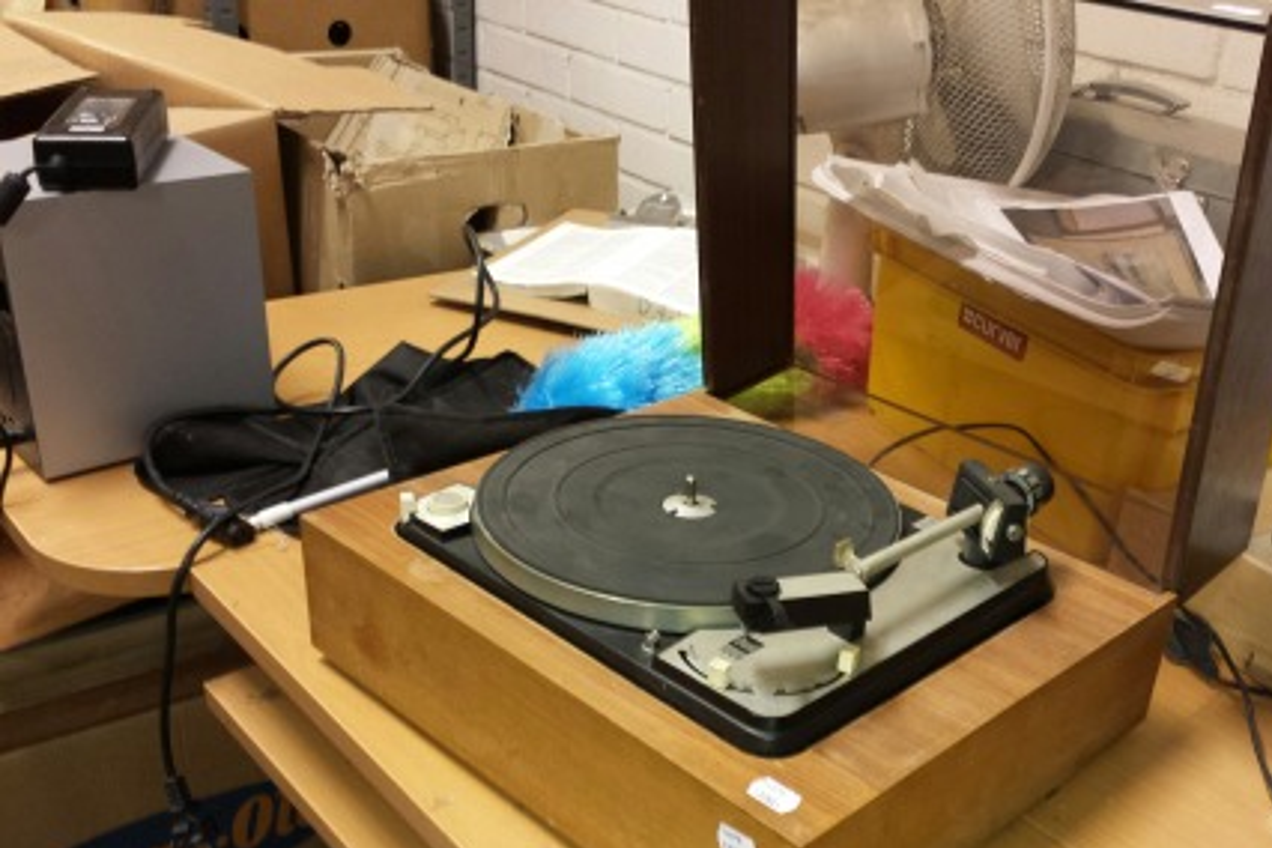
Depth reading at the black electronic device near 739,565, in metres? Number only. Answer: 1.26
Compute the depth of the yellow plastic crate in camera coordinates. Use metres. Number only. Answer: 1.53
